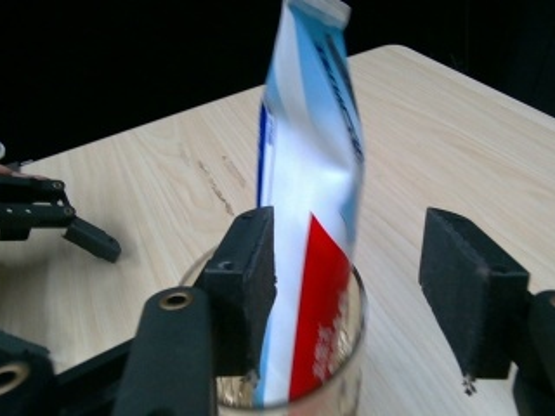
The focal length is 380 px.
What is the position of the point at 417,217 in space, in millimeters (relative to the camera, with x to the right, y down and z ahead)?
(113, 8, 295)

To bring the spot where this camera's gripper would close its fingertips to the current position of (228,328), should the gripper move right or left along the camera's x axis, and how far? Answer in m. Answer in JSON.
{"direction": "left", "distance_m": 0.028}

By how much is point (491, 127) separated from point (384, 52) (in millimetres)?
211

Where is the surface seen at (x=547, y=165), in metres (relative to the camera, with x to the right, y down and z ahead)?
(0.240, -0.038, 0.313)

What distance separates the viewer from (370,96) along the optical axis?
1.428 feet

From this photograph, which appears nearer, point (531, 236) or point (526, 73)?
point (531, 236)

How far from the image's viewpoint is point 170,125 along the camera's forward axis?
45.0cm

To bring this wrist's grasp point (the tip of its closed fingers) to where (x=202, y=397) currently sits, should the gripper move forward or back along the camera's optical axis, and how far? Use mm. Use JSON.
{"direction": "back", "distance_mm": 62}

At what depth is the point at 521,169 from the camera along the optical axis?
0.315 metres

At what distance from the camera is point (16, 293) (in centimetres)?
30.6

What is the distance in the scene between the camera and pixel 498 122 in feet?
1.203

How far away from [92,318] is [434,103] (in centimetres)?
38.5

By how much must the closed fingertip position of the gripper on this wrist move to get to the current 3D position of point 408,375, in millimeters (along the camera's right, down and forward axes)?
(57, 91, 102)

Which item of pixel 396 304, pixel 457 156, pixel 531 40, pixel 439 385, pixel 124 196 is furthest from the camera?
pixel 531 40

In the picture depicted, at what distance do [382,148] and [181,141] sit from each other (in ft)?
0.709

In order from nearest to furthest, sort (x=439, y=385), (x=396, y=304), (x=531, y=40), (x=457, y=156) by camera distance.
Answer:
1. (x=439, y=385)
2. (x=396, y=304)
3. (x=457, y=156)
4. (x=531, y=40)

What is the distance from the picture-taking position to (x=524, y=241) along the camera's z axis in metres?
0.263

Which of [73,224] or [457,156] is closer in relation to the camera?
[73,224]

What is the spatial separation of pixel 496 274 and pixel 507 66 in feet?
4.515

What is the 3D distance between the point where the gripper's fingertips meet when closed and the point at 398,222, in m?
0.199

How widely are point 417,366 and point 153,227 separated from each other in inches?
9.26

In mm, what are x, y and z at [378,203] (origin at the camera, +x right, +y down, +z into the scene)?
(86, -4, 313)

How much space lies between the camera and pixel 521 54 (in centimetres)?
109.8

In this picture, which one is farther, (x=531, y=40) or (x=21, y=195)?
(x=531, y=40)

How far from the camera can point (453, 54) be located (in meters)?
1.256

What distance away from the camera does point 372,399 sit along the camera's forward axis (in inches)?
8.18

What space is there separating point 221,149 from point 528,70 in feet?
3.775
